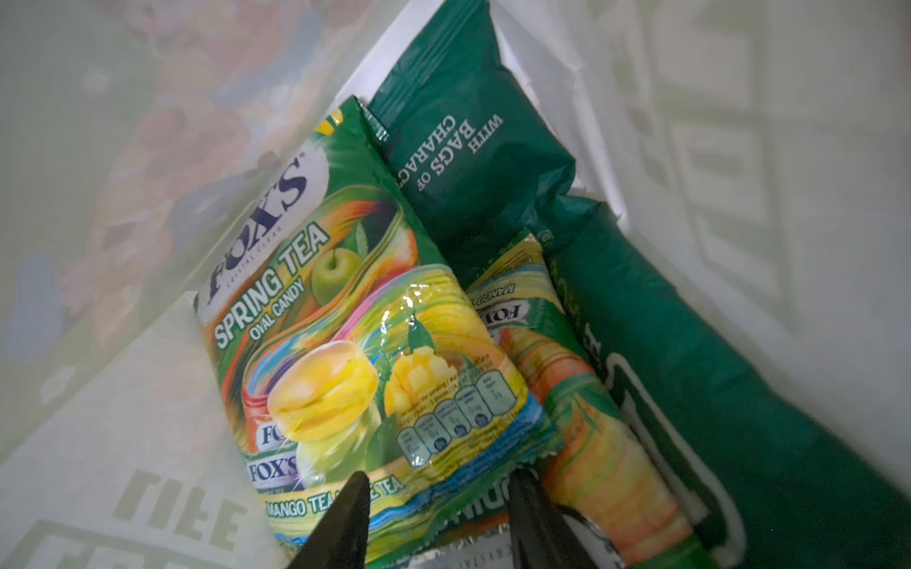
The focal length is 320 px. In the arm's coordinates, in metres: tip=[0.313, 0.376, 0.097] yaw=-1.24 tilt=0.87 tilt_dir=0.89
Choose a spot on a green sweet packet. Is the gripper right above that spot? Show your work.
Green sweet packet: at (345, 320)
Going straight down, the gripper lands at: (443, 484)
Gap right in the picture ≈ -0.035 m
Gap up in the picture ≈ 0.050 m
Picture right, in the arm's axes = (cos(yaw), sin(yaw)) = (cos(-1.24), sin(-1.24)) = (0.325, -0.946)
Picture up, in the arm's axes = (-sin(yaw), cos(yaw)) = (0.946, 0.325)
Move = gap right × picture right + gap up × picture up = -0.035 × (0.325, -0.946) + 0.050 × (0.946, 0.325) = (0.036, 0.049) m
Goal = tip + move = (0.313, 0.376) + (0.036, 0.049) = (0.349, 0.425) m
Distance to move = √(0.036² + 0.049²) = 0.061 m
Lined up (within 0.02 m)? 0.061 ≥ 0.02, so no
